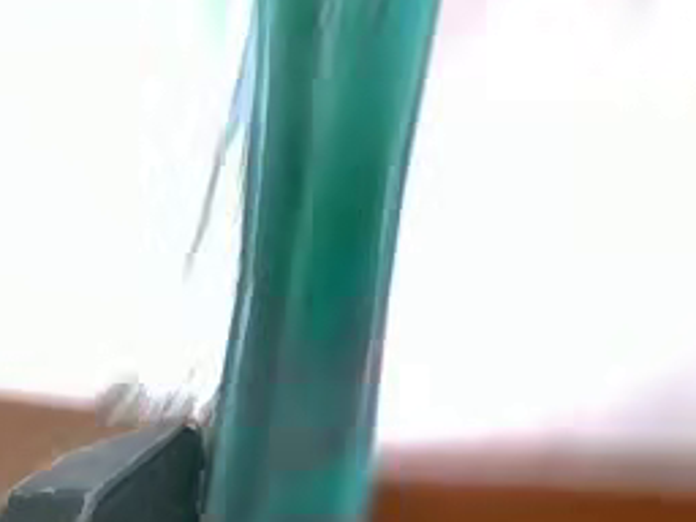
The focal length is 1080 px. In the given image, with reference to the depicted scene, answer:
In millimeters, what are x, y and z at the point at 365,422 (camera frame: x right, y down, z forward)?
(2, 16, 106)

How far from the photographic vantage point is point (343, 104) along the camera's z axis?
109mm

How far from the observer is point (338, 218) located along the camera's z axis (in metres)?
0.107

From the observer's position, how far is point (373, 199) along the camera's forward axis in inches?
4.25

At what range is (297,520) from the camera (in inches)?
3.95

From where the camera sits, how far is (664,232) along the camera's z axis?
0.961 ft

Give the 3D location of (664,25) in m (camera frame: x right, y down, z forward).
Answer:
(0.089, -0.066, 0.308)

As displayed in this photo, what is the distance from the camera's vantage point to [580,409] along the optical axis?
0.292 metres

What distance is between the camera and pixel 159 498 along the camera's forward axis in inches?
3.41

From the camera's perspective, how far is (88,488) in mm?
76

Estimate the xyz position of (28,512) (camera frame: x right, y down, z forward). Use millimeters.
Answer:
(-22, 17, 74)

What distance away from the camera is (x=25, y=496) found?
76mm
